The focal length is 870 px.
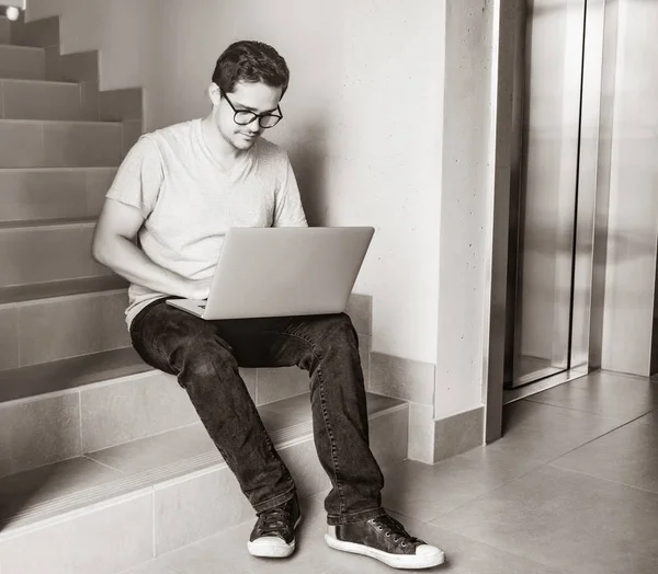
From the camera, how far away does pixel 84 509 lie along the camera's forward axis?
182 cm

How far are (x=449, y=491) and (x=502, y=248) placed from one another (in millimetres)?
811

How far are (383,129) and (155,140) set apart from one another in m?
0.77

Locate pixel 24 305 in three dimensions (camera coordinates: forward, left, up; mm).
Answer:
(2377, 830, -49)

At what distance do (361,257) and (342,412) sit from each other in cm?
38

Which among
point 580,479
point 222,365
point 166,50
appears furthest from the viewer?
point 166,50

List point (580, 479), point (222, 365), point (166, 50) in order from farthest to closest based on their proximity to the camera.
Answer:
point (166, 50) > point (580, 479) > point (222, 365)

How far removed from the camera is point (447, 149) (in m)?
2.57

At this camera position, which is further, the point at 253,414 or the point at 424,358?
the point at 424,358

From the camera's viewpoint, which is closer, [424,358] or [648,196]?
[424,358]

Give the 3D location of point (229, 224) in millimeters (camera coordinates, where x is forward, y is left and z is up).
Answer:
(2311, 263, 167)

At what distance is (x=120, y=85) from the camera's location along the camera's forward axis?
368 cm

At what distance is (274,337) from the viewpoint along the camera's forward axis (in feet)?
7.47

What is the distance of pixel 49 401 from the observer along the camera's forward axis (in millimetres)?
2057

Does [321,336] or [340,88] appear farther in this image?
[340,88]

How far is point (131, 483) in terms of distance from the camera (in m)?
1.96

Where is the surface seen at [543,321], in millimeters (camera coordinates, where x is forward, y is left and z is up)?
(3598, -885, -143)

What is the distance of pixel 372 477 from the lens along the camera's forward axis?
2061 millimetres

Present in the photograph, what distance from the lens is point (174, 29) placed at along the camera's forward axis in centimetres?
330

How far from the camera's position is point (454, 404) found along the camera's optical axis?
275 centimetres

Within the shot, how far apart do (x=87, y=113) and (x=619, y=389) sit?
255 centimetres

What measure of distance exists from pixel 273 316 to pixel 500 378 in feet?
3.67

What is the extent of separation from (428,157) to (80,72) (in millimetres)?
1973
